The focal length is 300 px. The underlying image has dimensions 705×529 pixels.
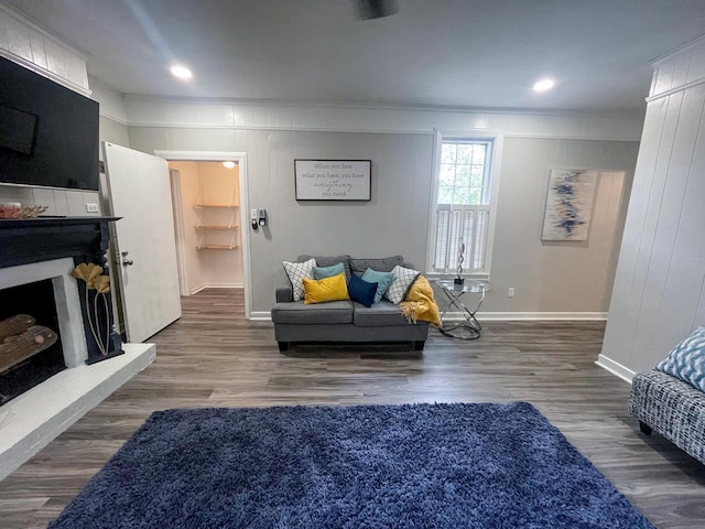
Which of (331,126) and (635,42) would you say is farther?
(331,126)

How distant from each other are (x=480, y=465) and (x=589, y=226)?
352 cm

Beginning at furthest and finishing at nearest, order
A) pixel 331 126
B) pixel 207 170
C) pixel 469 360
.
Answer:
pixel 207 170 → pixel 331 126 → pixel 469 360

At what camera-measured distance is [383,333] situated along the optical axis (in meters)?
2.99

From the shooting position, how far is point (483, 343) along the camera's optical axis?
3227mm

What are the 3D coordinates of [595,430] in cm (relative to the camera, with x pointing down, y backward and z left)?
(110, -196, -160)

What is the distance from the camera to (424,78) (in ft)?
8.93

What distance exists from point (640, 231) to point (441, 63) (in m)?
2.16

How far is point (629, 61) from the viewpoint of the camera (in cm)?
231

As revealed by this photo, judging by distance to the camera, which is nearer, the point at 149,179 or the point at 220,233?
the point at 149,179

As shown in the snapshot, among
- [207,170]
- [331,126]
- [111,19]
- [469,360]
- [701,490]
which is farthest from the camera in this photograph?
[207,170]

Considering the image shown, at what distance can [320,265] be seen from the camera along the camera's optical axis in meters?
3.53

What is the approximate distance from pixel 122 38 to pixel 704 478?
4541mm

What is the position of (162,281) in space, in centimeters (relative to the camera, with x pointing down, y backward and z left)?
(20, -345, 221)

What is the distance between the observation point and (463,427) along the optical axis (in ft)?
6.38

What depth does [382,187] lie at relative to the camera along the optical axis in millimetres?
3627

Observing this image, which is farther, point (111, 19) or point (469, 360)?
point (469, 360)

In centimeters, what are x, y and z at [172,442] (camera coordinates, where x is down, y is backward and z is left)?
(107, -178, 109)

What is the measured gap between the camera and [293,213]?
3.63 m

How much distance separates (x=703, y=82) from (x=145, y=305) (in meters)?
5.07

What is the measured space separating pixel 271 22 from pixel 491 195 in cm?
294

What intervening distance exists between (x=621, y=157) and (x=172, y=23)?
480 centimetres

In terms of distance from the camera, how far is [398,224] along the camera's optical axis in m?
3.72
